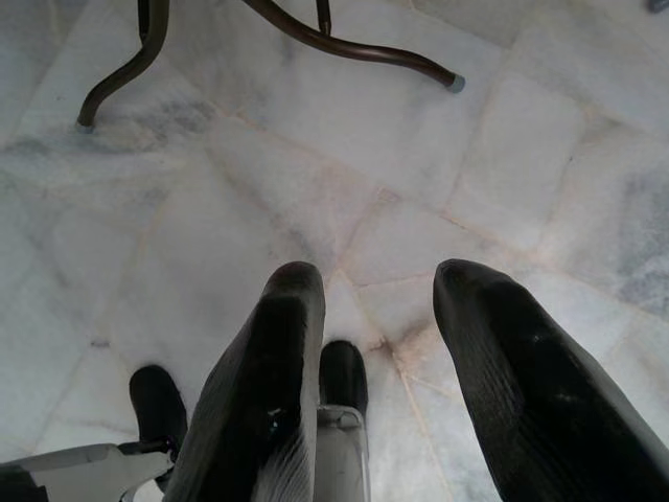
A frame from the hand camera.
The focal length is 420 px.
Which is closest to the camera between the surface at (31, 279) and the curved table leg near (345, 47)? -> That's the curved table leg near (345, 47).
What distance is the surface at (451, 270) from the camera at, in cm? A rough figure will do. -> 10 centimetres or so.
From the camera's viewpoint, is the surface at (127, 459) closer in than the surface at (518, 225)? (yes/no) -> yes
